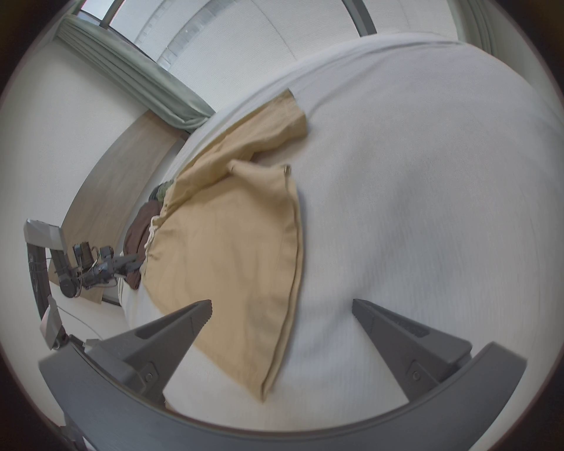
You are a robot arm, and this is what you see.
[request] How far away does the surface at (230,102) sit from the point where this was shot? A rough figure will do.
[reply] 96 cm
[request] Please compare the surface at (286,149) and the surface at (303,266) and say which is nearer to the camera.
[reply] the surface at (303,266)
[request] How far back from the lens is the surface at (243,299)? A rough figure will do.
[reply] 13 cm
